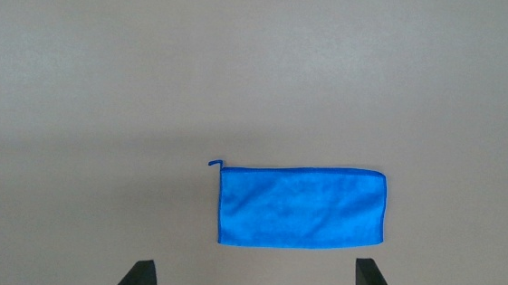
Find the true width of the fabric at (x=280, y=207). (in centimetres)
14.9 cm
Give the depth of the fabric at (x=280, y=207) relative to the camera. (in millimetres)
Somewhere near 636 mm.
